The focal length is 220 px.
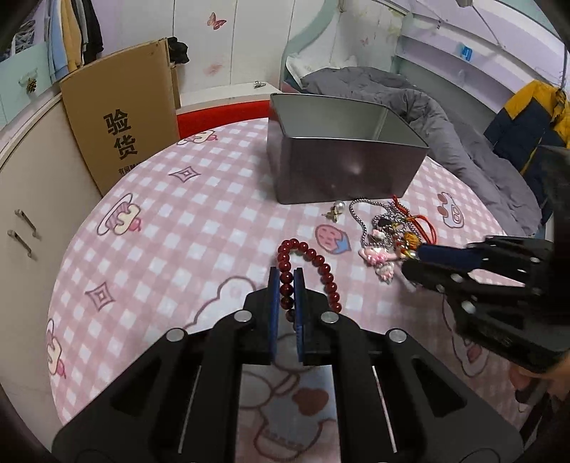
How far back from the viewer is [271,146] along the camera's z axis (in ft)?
0.664

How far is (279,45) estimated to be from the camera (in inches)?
47.41

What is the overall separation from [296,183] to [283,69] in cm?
159.3

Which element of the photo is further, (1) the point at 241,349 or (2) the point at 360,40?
(2) the point at 360,40

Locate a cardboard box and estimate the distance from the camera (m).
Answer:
(121, 118), 0.594 m

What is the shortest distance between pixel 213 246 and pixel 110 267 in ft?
0.306

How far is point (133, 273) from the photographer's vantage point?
13.5 cm

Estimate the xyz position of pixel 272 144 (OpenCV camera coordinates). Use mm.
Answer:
(-14, -72, 201)

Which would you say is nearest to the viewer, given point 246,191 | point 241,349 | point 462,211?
point 241,349

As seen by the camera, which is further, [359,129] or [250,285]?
[359,129]

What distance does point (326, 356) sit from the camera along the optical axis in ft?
0.218

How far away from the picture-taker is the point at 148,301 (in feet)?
0.410

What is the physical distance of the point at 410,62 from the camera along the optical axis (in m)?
1.441

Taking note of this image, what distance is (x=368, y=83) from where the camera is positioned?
116.8 centimetres

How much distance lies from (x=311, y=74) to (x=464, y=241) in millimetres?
1408

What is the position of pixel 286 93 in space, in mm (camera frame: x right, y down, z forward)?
(0, -129, 200)

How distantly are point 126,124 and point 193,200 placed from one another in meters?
0.780

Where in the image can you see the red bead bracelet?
(322, 269)

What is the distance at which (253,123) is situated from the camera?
11.17 inches
